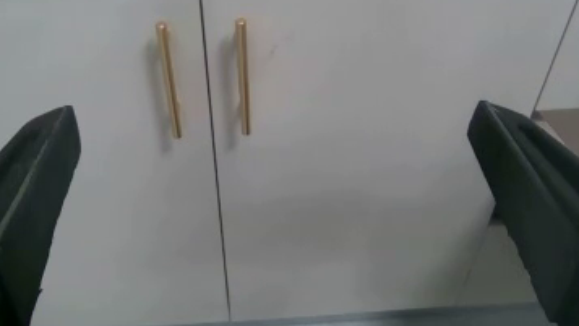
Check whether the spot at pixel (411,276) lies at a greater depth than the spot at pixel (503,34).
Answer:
Yes.
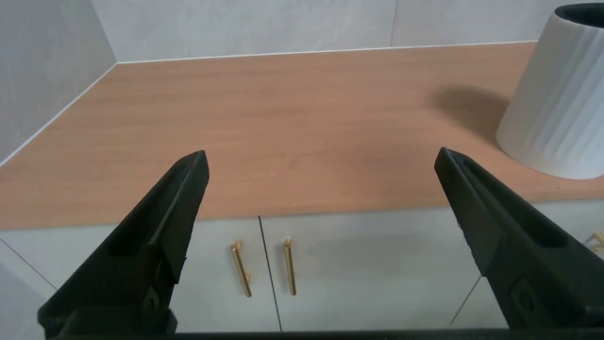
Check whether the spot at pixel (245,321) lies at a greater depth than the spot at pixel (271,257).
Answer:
Yes.
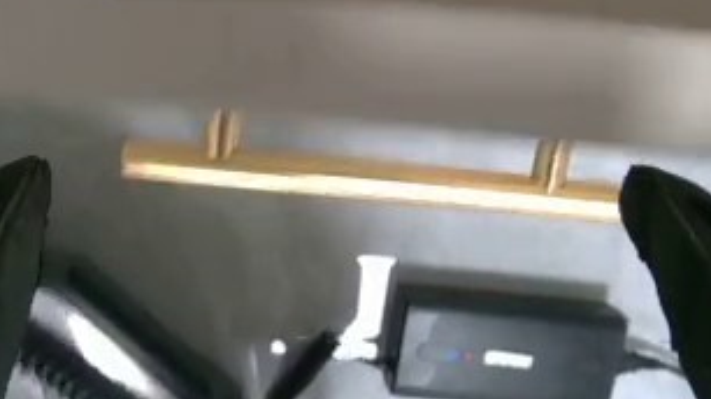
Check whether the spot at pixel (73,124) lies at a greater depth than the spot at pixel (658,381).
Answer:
No.
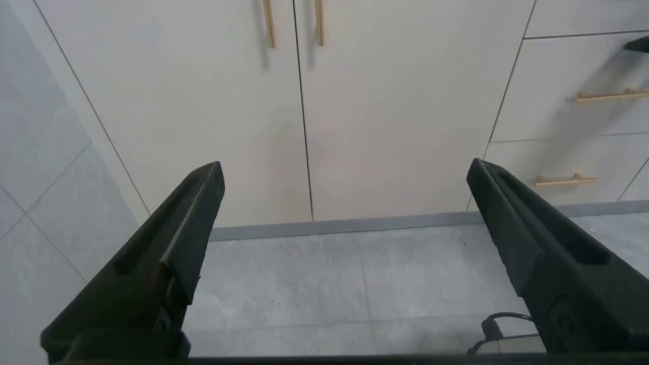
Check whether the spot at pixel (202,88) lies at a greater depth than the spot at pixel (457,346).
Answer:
No.
